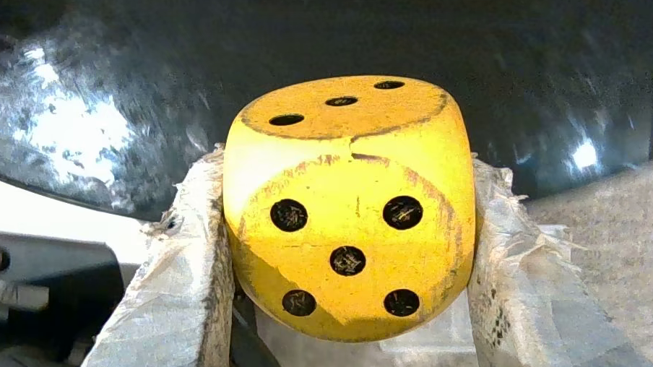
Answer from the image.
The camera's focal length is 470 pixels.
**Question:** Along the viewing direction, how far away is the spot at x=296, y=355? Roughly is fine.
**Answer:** Depth: 0.68 m.

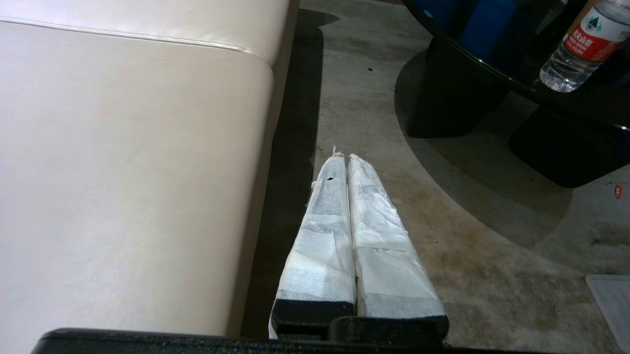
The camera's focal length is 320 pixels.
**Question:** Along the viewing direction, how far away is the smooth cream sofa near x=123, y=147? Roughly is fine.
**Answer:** Depth: 0.35 m.

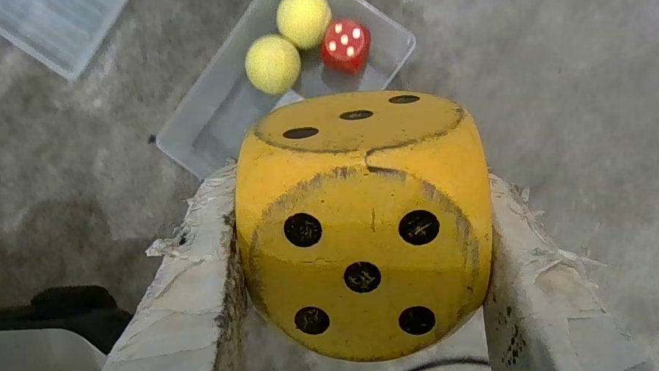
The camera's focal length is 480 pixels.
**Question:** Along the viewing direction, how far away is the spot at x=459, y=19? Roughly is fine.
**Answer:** Depth: 0.60 m.

